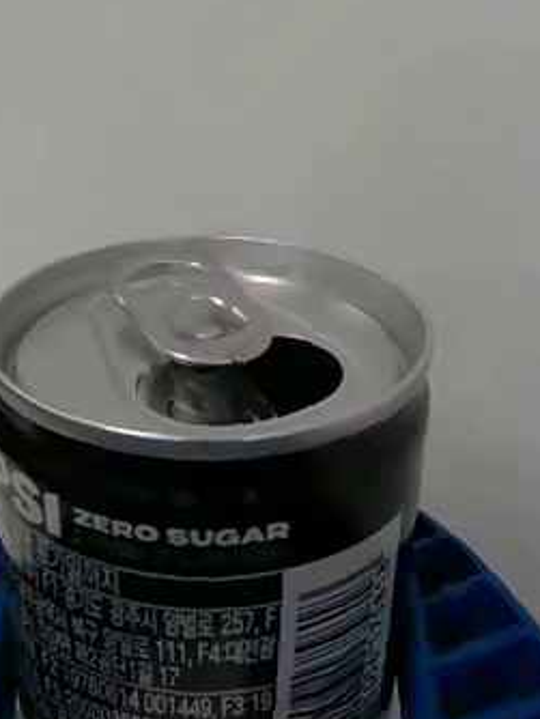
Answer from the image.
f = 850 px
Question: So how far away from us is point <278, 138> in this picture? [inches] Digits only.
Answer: 7.8

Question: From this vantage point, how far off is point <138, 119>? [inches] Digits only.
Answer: 8.7

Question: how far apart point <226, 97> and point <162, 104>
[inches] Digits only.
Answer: 0.8

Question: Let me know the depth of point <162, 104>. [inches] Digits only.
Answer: 8.4

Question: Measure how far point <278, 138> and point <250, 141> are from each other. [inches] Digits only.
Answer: 0.3

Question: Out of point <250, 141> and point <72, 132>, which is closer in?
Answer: point <250, 141>

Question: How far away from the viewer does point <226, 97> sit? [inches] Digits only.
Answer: 7.9

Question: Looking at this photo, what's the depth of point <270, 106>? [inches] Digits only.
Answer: 7.7

